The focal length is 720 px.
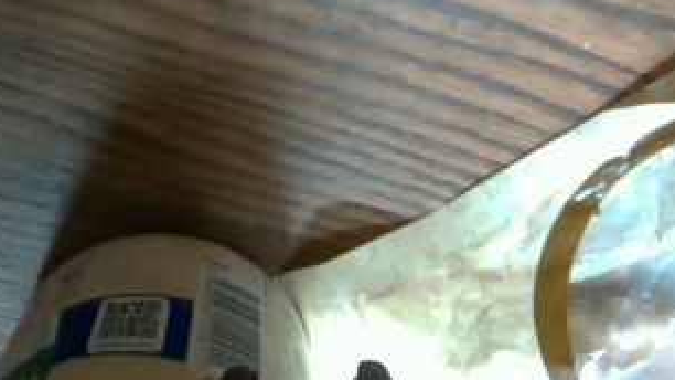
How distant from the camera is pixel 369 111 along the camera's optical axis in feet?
0.489

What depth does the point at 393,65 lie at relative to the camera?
145 millimetres

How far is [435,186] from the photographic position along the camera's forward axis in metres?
0.159

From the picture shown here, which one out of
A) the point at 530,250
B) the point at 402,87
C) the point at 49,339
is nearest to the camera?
the point at 49,339

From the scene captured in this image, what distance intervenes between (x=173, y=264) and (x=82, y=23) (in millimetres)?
51

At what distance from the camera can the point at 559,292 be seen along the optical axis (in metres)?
0.175

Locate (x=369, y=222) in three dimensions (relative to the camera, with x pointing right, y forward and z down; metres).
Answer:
(0.007, 0.161, 0.007)

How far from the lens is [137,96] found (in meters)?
0.142

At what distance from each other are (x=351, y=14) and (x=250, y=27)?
2.0 centimetres

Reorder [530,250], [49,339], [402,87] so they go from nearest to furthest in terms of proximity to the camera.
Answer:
[49,339] < [402,87] < [530,250]

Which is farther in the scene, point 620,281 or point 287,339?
point 620,281

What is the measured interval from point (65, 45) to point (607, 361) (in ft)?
0.486

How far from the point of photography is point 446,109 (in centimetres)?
15.1

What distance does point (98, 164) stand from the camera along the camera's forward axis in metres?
0.149

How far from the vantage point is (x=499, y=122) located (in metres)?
0.153

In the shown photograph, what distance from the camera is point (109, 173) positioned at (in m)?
0.150

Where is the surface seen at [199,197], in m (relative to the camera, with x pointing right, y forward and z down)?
(-0.030, 0.155, 0.002)

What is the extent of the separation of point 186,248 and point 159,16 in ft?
0.160

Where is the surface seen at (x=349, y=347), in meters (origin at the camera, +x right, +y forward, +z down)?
(0.002, 0.178, 0.038)

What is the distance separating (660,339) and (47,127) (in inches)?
6.01

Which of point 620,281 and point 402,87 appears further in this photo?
point 620,281

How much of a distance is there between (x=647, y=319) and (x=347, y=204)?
80mm

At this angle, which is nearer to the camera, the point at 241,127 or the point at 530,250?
the point at 241,127
